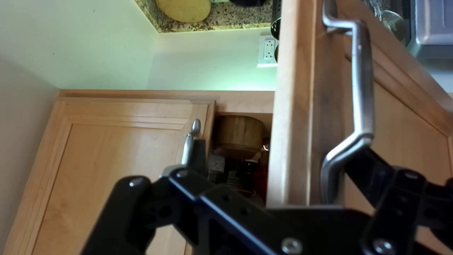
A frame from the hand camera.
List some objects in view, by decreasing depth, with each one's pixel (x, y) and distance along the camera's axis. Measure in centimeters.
1. white electrical outlet: [268, 44]; 84.1 cm
2. gray metal appliance: [431, 21]; 58.7 cm
3. wooden cabinet door: [87, 145]; 50.4 cm
4. wooden bowl: [238, 137]; 46.8 cm

